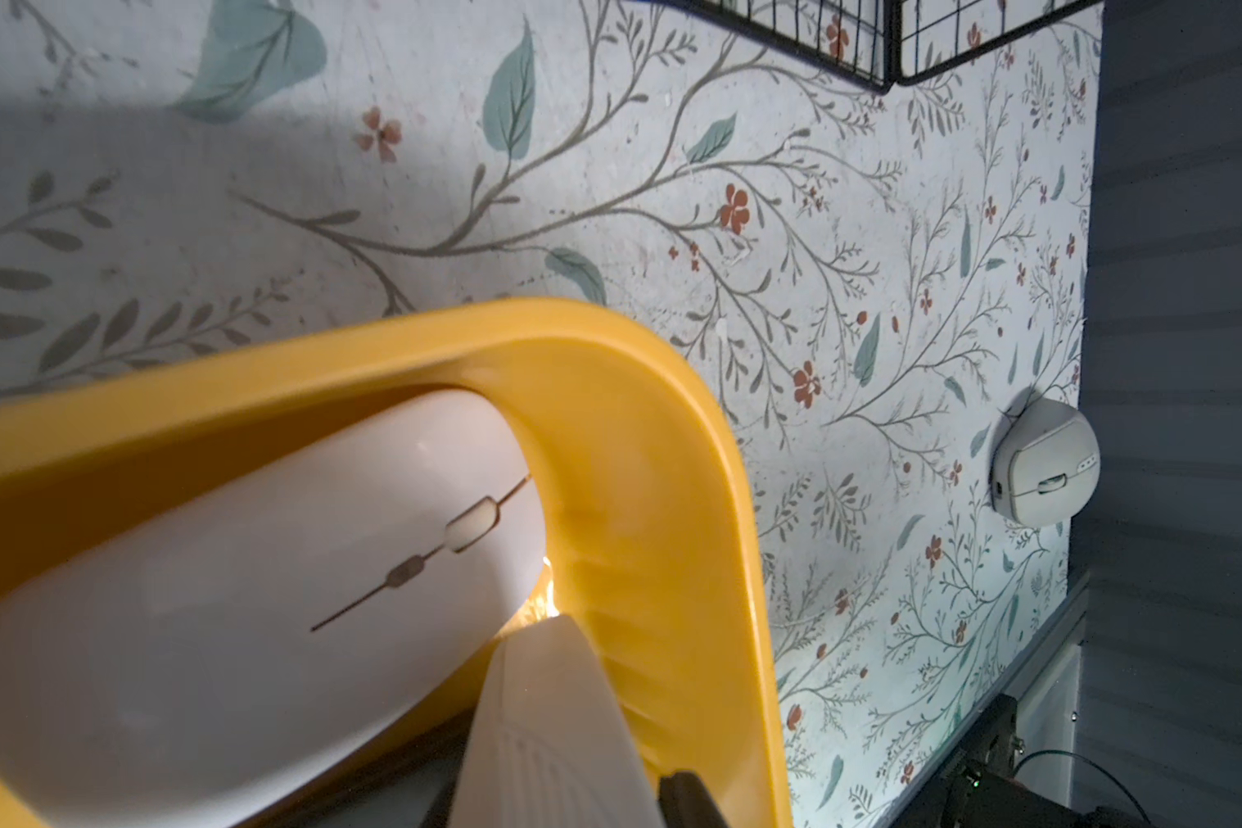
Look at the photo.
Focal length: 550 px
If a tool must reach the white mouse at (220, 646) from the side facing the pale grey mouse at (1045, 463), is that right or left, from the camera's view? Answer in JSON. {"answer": "right"}
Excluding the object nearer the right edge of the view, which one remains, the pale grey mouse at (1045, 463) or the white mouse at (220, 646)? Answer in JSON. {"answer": "the white mouse"}
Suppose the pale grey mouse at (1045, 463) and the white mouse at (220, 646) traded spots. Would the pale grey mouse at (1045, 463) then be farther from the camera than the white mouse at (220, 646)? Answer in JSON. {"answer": "no"}
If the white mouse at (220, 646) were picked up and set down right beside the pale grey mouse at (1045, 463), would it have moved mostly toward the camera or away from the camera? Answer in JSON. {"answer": "away from the camera"}
